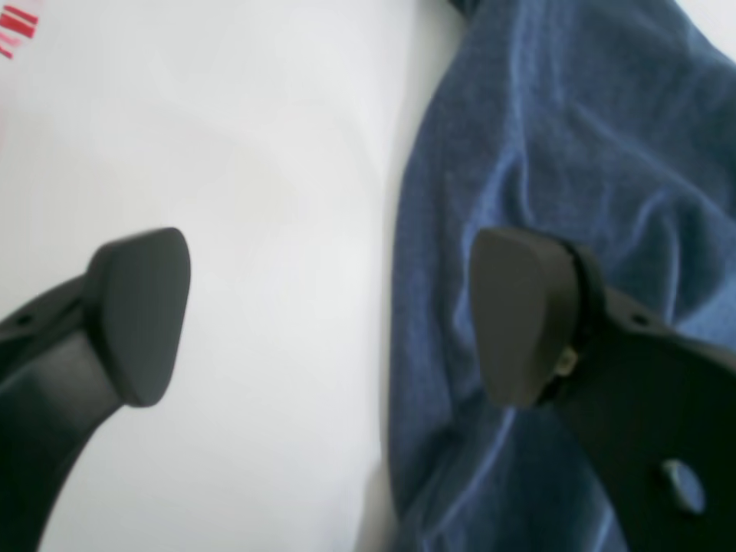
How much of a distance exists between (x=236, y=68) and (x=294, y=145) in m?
0.030

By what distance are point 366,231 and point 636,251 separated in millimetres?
119

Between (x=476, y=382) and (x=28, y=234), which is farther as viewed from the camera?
(x=476, y=382)

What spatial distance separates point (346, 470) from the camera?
145 mm

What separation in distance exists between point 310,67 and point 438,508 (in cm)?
16.2

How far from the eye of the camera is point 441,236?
6.17 inches

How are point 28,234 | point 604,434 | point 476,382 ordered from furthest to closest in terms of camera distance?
point 476,382 → point 28,234 → point 604,434

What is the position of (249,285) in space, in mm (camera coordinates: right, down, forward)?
(-39, 3, 133)

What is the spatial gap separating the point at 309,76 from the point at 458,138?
2.32 inches

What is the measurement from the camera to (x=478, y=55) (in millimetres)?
162

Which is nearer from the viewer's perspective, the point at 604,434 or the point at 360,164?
the point at 604,434

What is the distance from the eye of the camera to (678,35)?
190 millimetres

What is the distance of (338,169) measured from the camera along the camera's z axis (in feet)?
0.474

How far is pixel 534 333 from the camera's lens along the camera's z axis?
78mm

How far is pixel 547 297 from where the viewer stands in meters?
0.075

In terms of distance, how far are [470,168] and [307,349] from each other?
3.53 inches

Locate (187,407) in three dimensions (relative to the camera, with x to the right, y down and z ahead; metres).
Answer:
(-0.057, 0.041, 0.127)

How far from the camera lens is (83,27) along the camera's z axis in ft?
0.393

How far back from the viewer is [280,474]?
0.137 m

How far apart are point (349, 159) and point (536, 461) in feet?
0.441

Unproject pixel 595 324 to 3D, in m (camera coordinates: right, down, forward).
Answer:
(0.039, 0.008, 0.075)

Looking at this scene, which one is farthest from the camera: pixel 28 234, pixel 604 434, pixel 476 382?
pixel 476 382
